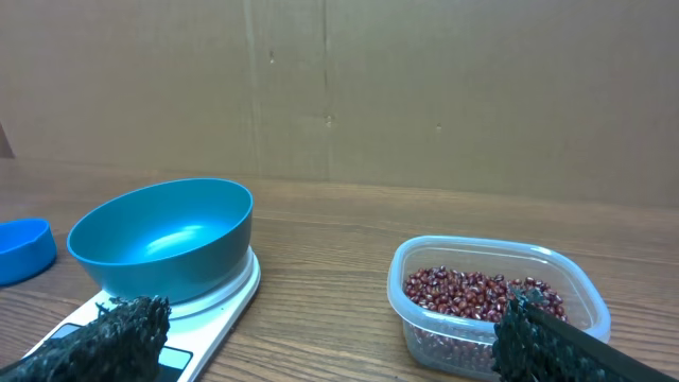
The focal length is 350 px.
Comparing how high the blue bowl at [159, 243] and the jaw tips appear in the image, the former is higher.
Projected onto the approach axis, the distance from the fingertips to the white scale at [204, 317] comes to 17 centimeters.
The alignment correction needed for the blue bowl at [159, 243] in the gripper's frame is 21 centimeters to the left and 15 centimeters down.
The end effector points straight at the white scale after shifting 12 centimeters to the left and 17 centimeters down.
